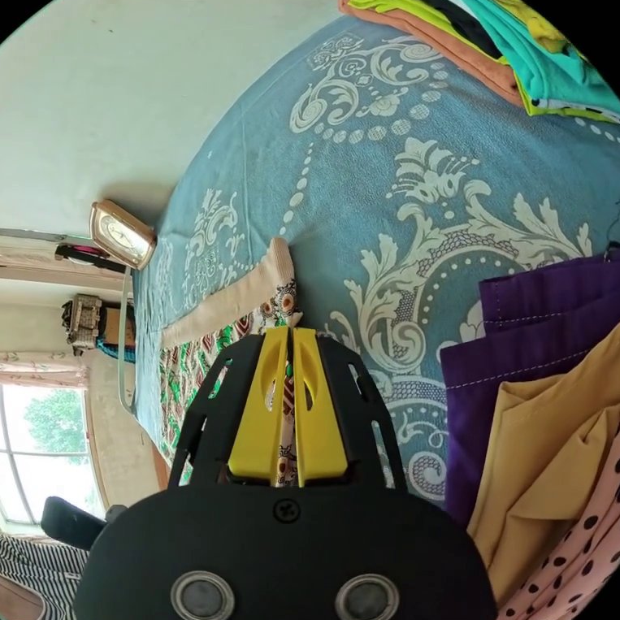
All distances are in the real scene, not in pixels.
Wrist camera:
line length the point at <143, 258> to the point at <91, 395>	9.4ft.
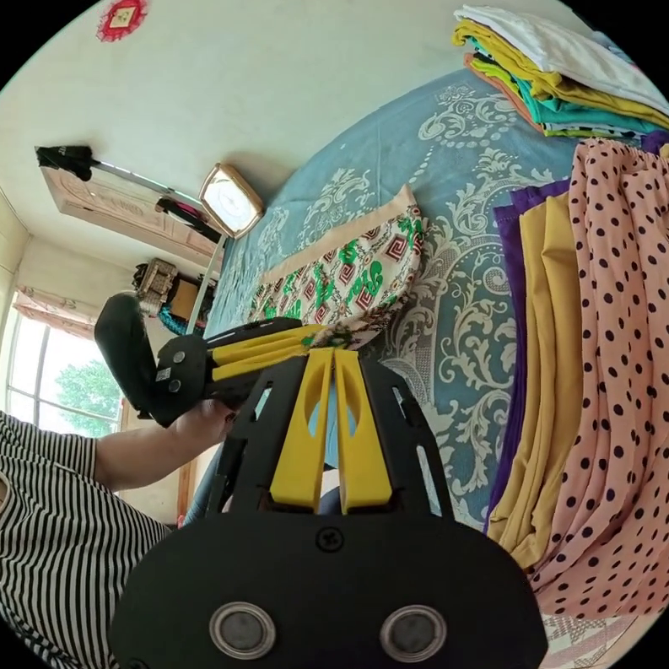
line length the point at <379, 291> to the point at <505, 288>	0.6ft.
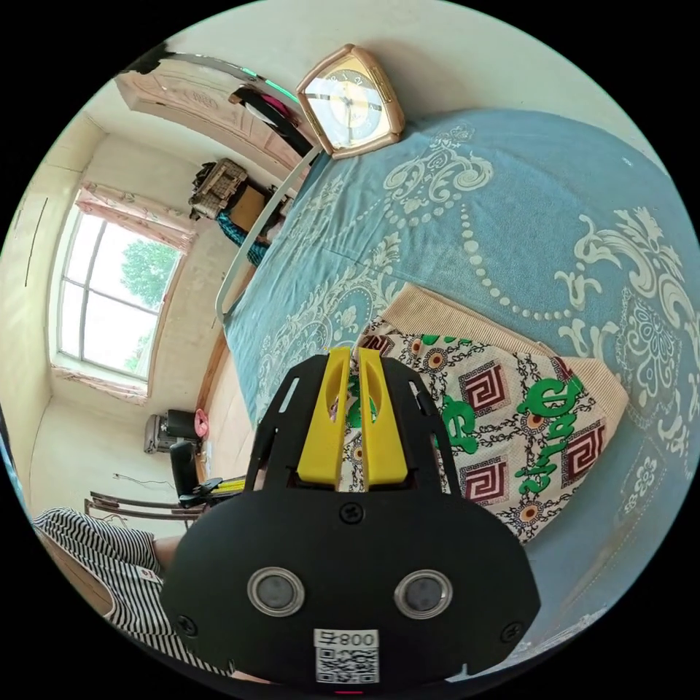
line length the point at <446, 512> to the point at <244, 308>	2.9ft.
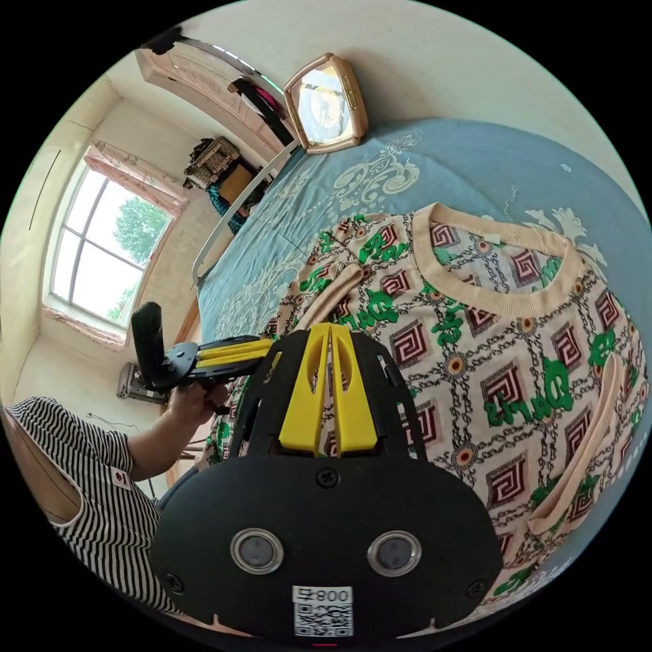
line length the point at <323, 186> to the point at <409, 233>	1.3ft.
